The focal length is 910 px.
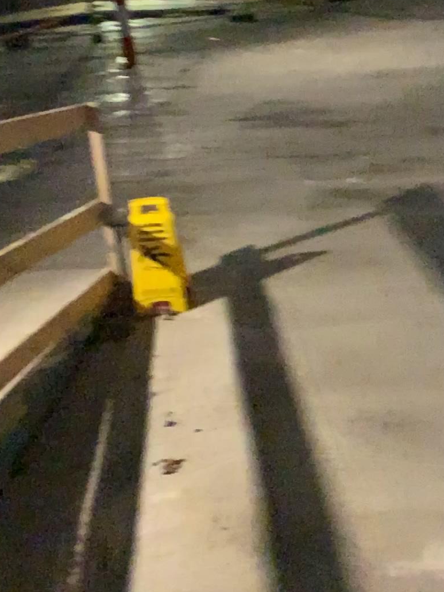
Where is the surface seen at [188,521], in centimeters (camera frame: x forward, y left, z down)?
(346, 12, 83)

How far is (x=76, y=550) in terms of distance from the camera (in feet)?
11.1

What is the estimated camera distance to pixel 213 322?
4.91m

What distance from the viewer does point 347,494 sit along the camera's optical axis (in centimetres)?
345

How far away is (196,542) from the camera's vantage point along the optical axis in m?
3.34

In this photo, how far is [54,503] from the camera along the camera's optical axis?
3.64 m

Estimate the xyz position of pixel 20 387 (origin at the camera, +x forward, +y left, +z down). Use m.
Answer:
(4.08, 0.87, 0.40)

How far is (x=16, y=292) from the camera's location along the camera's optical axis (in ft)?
16.7

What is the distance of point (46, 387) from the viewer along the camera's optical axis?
4319 mm

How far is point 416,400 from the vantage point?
3.96m

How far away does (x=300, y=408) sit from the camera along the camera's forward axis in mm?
4046
